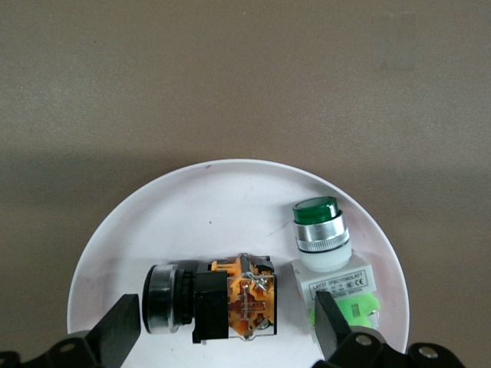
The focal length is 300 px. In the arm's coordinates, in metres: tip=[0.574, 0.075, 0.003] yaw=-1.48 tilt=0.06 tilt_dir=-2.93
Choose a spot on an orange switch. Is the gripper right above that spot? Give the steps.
Orange switch: at (230, 299)
Spot straight below the gripper: (229, 299)
Offset right in the image ≈ 0.001 m
Offset up in the image ≈ 0.008 m
Image right, in the arm's axes = (cos(yaw), sin(yaw)) = (cos(-1.48), sin(-1.48)) = (0.091, -0.996)
Image up, in the arm's axes = (-sin(yaw), cos(yaw)) = (0.996, 0.091)
Move = offset right · image right + offset up · image up = 0.001 · (0.091, -0.996) + 0.008 · (0.996, 0.091) = (0.008, 0.000) m
New position = tip + move = (0.574, 0.075) + (0.008, 0.000) = (0.582, 0.075) m
Length of the move = √(0.008² + 0.000²) = 0.008 m
Lined up (within 0.02 m)? 0.008 < 0.02, so yes
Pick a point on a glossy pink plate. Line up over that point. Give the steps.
Glossy pink plate: at (230, 192)
Spot straight below the gripper: (229, 299)
Offset right in the image ≈ 0.001 m
Offset up in the image ≈ 0.059 m
Image right, in the arm's axes = (cos(yaw), sin(yaw)) = (cos(-1.48), sin(-1.48)) = (0.091, -0.996)
Image up, in the arm's axes = (-sin(yaw), cos(yaw)) = (0.996, 0.091)
Move = offset right · image right + offset up · image up = 0.001 · (0.091, -0.996) + 0.059 · (0.996, 0.091) = (0.059, 0.004) m
New position = tip + move = (0.574, 0.075) + (0.059, 0.004) = (0.633, 0.079) m
Length of the move = √(0.059² + 0.004²) = 0.059 m
Lined up before moving (within 0.02 m)? 0.059 ≥ 0.02, so no
